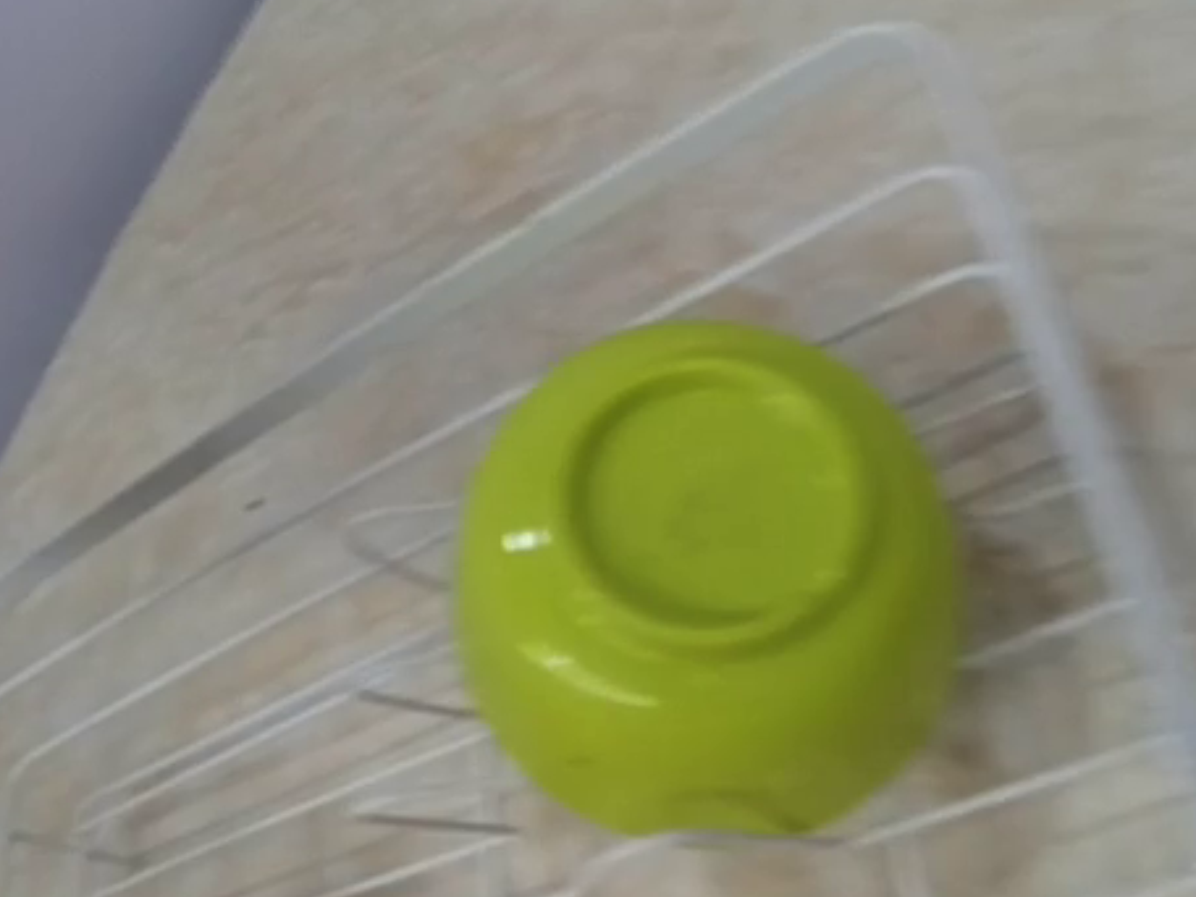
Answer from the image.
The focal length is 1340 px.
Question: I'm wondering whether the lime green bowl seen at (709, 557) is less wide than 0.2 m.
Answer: Yes

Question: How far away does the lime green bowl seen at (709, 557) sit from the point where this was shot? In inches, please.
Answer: It's roughly 9.5 in from the lens.

